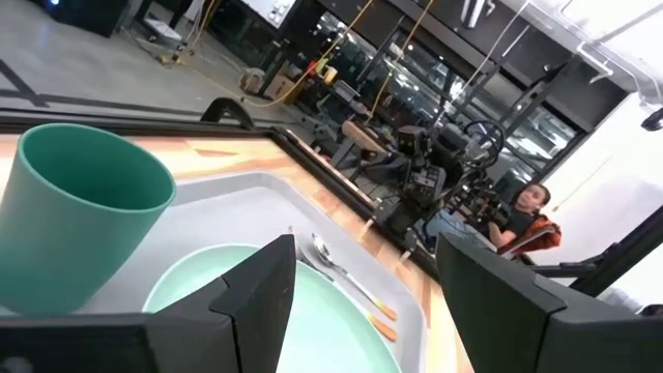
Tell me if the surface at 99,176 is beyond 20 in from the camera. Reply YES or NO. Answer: NO
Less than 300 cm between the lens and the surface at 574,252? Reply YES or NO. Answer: NO
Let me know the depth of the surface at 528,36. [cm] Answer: approx. 453.1 cm
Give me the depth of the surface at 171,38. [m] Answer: approx. 3.977 m
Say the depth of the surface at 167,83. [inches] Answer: approx. 131.3 in
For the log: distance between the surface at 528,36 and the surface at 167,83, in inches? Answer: approx. 181.2 in
